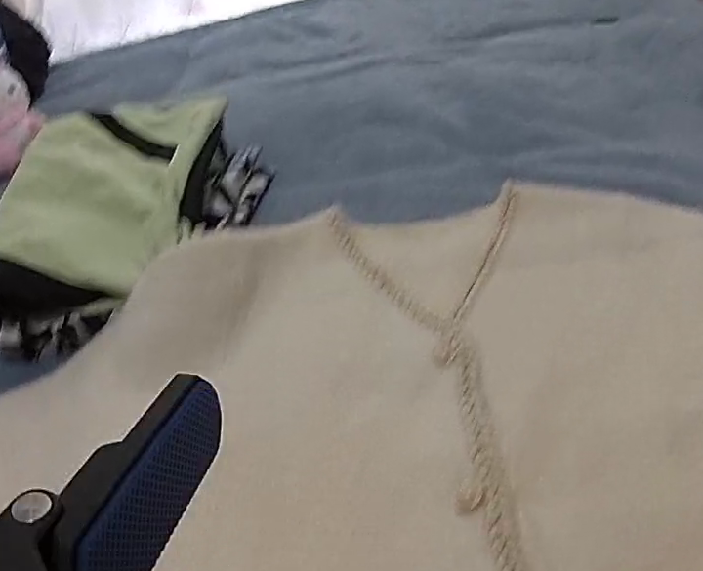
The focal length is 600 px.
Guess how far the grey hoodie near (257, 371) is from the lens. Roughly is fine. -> The camera can't see the grey hoodie from here.
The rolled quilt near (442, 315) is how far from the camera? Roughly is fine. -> I can't answer that: there isn't a rolled quilt in the photo.
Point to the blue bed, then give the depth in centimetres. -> (513, 79), 77 cm
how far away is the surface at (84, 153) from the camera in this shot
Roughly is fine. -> 66 cm
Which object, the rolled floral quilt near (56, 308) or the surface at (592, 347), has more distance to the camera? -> There isn't a rolled floral quilt in this view.
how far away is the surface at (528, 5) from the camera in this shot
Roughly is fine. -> 96 cm
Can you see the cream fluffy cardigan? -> Yes
